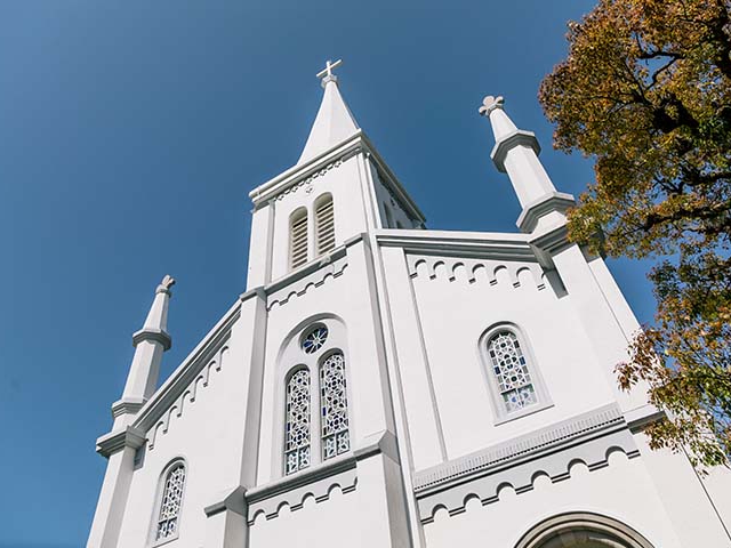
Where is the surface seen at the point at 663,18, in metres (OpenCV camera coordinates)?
(2.93, -2.52, 5.09)

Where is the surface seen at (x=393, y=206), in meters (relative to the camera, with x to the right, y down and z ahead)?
(0.85, -2.06, 15.86)

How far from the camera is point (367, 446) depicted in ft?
26.8

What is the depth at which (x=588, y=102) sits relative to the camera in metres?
5.81

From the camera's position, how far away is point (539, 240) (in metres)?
8.89

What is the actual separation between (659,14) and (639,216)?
2136 millimetres

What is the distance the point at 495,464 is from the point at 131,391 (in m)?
9.63

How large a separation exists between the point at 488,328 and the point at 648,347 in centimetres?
381

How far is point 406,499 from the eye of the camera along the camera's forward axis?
7994 millimetres

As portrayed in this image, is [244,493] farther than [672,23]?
Yes

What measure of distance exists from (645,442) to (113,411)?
38.3 feet

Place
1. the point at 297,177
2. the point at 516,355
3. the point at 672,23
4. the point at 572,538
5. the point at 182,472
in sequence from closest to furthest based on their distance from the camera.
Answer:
the point at 672,23 → the point at 572,538 → the point at 516,355 → the point at 182,472 → the point at 297,177

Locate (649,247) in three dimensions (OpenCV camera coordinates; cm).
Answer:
(338, -32, 615)

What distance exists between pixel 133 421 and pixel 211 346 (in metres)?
2.46

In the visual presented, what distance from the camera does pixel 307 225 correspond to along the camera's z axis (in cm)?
1474

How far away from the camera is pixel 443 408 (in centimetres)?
877

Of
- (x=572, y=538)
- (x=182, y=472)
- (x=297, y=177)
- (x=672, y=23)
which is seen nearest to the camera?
(x=672, y=23)

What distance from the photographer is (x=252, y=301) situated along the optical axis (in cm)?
1276

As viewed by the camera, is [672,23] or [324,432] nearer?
[672,23]

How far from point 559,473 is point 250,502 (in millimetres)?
5362

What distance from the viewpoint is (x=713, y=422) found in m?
4.72

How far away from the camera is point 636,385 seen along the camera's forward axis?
692cm
